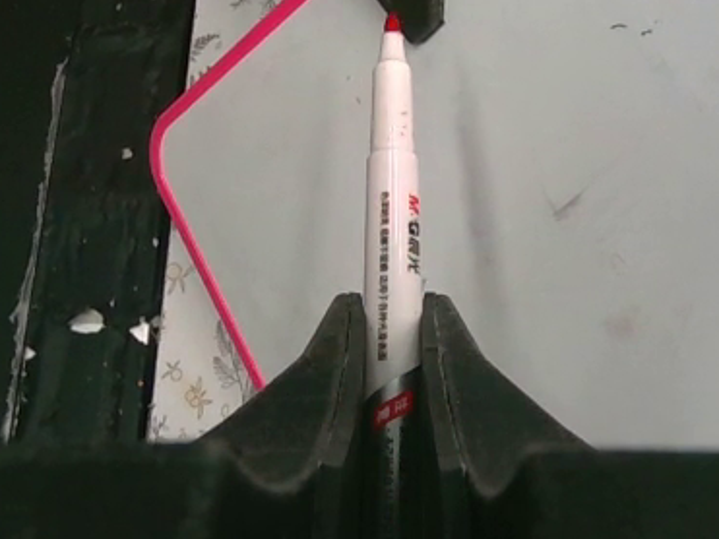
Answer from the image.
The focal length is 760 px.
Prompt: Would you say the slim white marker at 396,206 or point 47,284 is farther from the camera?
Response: point 47,284

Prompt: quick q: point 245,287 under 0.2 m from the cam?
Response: no

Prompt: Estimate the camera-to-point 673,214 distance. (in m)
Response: approx. 0.205 m

